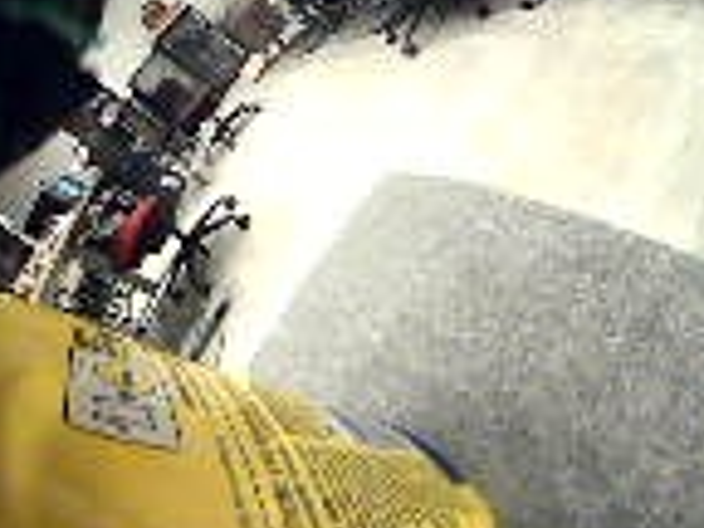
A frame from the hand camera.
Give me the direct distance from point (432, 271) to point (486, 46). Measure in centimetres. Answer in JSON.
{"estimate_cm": 158.2}

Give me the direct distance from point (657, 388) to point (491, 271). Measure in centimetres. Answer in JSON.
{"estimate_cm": 7.2}

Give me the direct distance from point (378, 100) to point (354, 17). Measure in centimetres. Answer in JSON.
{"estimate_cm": 183.4}

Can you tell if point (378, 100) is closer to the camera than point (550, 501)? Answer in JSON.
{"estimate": false}

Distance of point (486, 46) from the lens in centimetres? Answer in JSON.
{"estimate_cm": 135.3}

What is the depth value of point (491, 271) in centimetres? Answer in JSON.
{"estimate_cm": 13.5}

